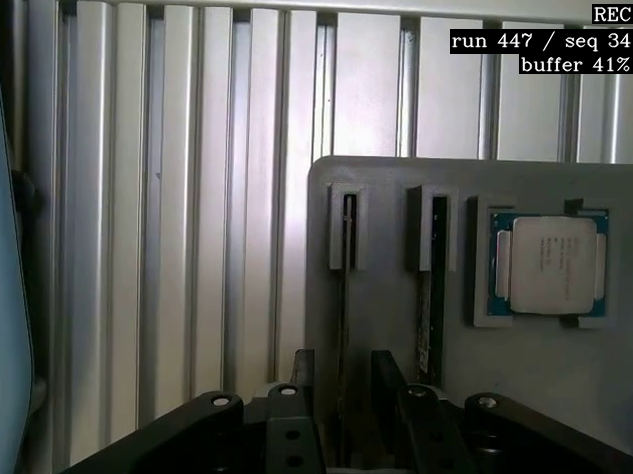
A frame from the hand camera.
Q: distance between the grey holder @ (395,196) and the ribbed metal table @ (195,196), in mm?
about 94 mm
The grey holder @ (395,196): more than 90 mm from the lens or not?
yes
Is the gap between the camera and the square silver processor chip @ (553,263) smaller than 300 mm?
yes
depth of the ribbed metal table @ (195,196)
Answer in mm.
about 188 mm
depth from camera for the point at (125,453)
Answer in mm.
about 79 mm
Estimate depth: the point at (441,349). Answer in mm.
about 159 mm
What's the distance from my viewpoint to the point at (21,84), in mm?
about 183 mm
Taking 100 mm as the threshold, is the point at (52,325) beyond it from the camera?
yes
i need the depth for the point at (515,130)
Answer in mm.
about 191 mm
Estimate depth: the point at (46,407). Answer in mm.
about 183 mm
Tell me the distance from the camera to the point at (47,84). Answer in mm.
about 183 mm
